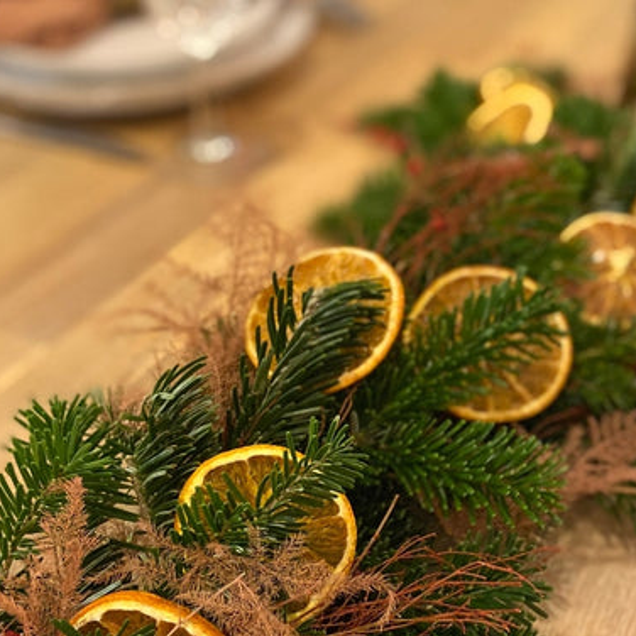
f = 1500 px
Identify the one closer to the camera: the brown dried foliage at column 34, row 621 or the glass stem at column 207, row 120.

the brown dried foliage

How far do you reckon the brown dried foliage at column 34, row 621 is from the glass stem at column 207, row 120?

about 19.4 inches

